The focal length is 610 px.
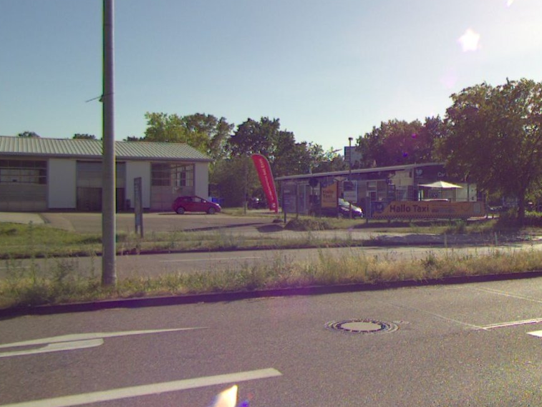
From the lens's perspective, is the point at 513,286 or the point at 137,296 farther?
the point at 513,286

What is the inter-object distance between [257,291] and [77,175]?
162ft

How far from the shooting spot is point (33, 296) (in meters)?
8.26

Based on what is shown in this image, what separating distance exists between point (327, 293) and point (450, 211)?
30.4 metres

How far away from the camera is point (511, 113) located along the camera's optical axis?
32319mm

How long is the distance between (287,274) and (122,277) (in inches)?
93.0

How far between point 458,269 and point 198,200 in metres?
43.4

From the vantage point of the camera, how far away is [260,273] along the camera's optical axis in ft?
31.0

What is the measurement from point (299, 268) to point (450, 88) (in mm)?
28950

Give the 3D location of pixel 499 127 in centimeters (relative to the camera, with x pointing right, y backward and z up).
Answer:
(1267, -3261, 407)

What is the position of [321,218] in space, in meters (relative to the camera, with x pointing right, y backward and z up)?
(2.81, -33.63, -0.76)

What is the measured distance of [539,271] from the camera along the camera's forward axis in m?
10.9

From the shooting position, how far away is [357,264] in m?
10.1

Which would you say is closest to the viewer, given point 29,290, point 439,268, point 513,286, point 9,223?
point 29,290

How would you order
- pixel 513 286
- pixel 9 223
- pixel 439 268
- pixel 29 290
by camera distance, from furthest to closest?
pixel 9 223 > pixel 439 268 > pixel 513 286 > pixel 29 290

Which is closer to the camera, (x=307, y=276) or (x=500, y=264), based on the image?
(x=307, y=276)

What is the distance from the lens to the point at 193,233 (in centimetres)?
2587

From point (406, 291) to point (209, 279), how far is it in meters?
2.88

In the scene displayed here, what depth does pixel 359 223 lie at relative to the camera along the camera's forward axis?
33693mm

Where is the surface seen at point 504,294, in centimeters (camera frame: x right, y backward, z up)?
(335, -845, -128)

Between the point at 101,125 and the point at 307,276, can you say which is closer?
the point at 101,125

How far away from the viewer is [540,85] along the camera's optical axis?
33.1m

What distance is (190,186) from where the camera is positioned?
58996 mm
